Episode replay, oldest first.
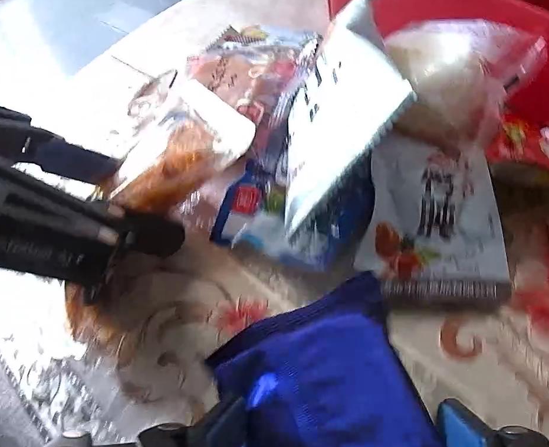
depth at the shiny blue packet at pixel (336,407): 12.2 cm
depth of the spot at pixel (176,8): 37.9 cm
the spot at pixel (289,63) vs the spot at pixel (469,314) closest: the spot at pixel (469,314)
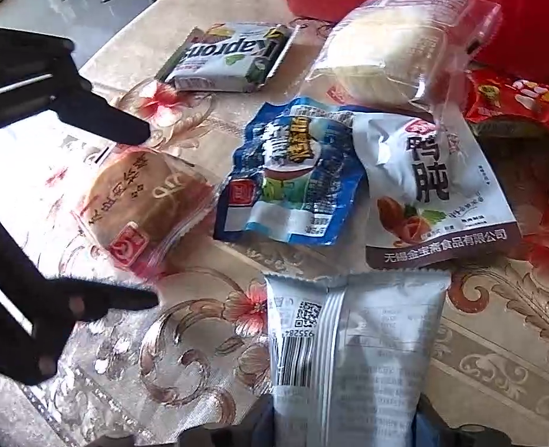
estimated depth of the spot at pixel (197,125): 26.1 cm
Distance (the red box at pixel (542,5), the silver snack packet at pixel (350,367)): 20.0 cm
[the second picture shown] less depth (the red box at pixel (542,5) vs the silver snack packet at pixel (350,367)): the silver snack packet
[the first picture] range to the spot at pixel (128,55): 33.5 cm
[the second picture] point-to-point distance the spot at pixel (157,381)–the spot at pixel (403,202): 13.4 cm
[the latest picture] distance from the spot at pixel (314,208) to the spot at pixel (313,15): 18.0 cm
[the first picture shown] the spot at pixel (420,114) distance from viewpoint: 18.7 cm
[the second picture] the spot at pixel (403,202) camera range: 18.7 cm
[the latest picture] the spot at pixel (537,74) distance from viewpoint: 20.9 cm
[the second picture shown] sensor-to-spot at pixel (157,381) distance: 18.1 cm
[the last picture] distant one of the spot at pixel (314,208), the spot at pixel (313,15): the spot at pixel (313,15)
